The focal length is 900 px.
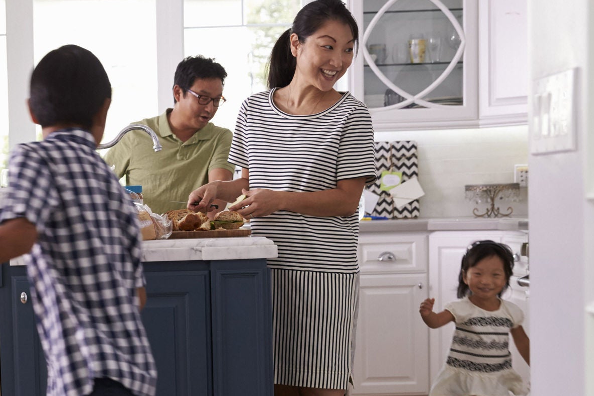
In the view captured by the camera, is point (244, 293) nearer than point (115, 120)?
Yes

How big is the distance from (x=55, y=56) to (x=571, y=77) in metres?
0.83

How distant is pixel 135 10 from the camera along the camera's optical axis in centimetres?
482

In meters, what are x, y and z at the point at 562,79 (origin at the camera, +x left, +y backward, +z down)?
(-0.36, -1.23, -0.16)

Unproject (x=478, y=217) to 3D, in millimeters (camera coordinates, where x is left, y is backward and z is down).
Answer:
(-818, -4113, 88)

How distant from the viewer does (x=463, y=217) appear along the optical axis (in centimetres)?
455

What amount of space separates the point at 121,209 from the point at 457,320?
5.76ft

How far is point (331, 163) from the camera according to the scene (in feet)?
7.09

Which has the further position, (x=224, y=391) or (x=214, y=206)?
(x=214, y=206)

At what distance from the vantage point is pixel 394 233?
158 inches

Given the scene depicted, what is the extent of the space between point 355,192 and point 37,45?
325 centimetres

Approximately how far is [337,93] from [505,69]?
2063mm

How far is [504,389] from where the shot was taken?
9.46 ft

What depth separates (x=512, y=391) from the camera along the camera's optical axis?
2899mm

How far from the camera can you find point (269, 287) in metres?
2.03

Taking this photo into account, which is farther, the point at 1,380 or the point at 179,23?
the point at 179,23

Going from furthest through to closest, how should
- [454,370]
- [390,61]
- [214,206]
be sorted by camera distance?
1. [390,61]
2. [454,370]
3. [214,206]

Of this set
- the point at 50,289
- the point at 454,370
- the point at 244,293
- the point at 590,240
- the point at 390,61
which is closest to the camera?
the point at 590,240

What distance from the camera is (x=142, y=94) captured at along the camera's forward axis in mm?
4780

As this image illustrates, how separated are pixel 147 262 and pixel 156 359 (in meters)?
0.22

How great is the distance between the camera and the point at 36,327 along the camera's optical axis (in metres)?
2.09

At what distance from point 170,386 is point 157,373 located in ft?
0.14

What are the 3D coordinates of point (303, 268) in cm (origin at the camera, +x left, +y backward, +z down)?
(-1, -216, 17)
